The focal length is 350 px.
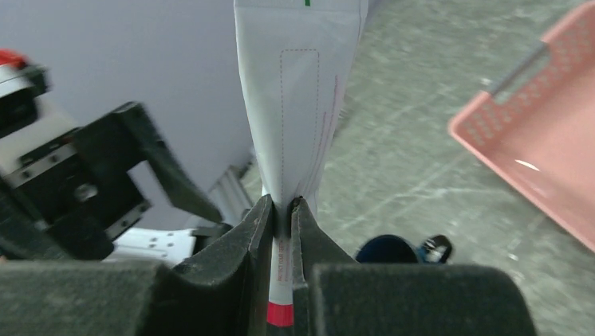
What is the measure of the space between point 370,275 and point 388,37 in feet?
2.416

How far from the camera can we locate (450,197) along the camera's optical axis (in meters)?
0.473

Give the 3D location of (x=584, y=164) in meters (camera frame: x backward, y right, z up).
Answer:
(-0.387, 0.324, 0.004)

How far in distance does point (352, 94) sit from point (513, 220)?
0.379 meters

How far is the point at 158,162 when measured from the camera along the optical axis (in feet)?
0.942

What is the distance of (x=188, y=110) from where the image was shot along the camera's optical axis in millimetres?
739

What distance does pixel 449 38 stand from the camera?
58.9 cm

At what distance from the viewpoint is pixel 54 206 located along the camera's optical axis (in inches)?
10.07

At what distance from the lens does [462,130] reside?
1.390 ft

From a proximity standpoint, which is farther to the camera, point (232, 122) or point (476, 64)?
point (232, 122)

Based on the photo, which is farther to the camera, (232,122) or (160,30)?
(232,122)

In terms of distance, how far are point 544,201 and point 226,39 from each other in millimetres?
604

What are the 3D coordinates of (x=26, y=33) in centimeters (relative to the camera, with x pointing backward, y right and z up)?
(-55.3, -44.2, 22.1)

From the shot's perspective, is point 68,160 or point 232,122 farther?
point 232,122

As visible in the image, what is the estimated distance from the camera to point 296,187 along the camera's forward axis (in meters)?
0.141

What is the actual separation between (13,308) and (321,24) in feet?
0.381

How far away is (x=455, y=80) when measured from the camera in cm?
54.6

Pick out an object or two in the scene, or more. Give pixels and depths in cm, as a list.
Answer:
- white toothpaste tube (303, 90): 12.9 cm
